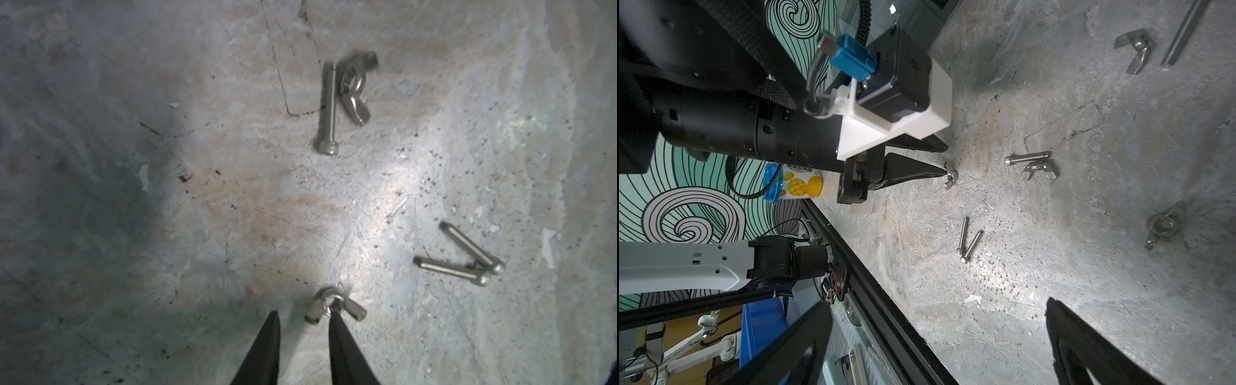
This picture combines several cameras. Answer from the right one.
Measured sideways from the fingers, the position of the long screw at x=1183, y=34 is 14.5 cm right.
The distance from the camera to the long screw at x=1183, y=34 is 12.5 cm.
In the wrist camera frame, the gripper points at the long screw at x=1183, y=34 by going up.
